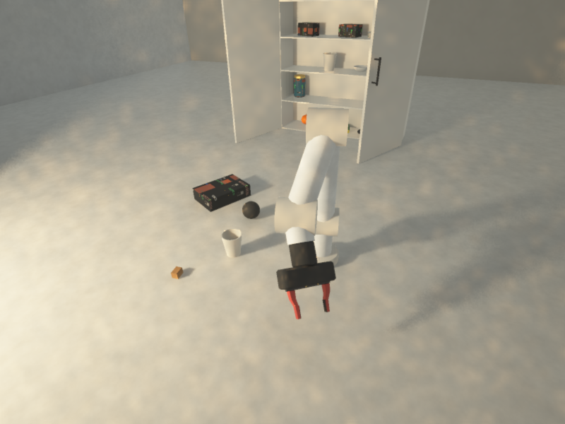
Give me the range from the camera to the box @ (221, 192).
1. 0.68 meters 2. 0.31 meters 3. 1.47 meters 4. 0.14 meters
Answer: 3. 1.47 meters
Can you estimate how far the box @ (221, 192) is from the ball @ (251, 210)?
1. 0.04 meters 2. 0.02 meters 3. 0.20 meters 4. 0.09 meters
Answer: 3. 0.20 meters
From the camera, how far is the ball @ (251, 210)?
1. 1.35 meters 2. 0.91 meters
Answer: 1. 1.35 meters
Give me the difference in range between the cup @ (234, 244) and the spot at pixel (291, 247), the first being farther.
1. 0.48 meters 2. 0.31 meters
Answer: 2. 0.31 meters
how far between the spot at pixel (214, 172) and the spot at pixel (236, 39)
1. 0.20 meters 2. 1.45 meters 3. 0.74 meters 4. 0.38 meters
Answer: 3. 0.74 meters
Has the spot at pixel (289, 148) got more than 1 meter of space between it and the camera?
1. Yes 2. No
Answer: 1. Yes
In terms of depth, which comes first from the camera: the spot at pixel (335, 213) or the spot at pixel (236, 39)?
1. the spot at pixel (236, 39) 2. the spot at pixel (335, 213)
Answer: 2. the spot at pixel (335, 213)
